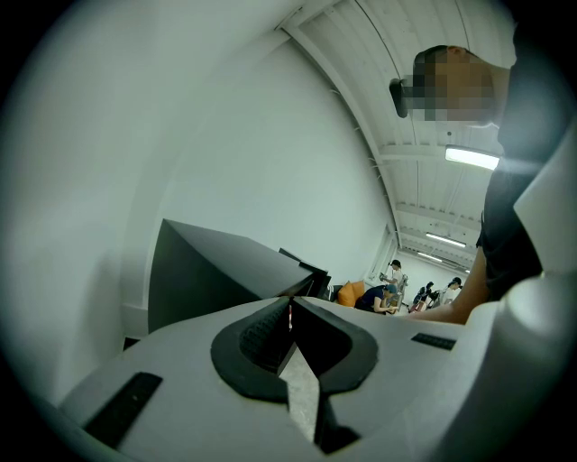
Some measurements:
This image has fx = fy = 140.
The z-distance from the camera to the point at (x=320, y=259) is 154.3 cm.
From where the picture was taken, the point at (x=304, y=155) is about 105.1 cm away.
From the viewpoint of this photo, the point at (x=334, y=220) is 154.3 cm away.
The point at (x=234, y=143) lies at a distance from the point at (x=193, y=150) of about 24.6 cm.
The depth of the point at (x=193, y=150) is 58.1 cm.
The distance from the camera to the point at (x=306, y=178) is 112.8 cm.
Between the point at (x=397, y=243) and the point at (x=234, y=143), the more distant from the lens is the point at (x=397, y=243).
